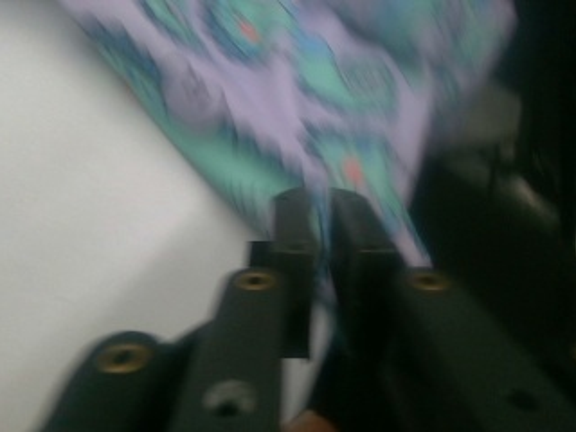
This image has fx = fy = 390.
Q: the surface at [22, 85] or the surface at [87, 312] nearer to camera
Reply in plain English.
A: The surface at [87, 312] is closer to the camera.
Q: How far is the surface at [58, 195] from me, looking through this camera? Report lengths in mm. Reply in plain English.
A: Close to 128 mm.
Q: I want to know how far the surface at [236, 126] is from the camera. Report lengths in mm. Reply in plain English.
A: Roughly 150 mm from the viewpoint.
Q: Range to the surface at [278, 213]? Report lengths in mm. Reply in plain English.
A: The depth is 97 mm.
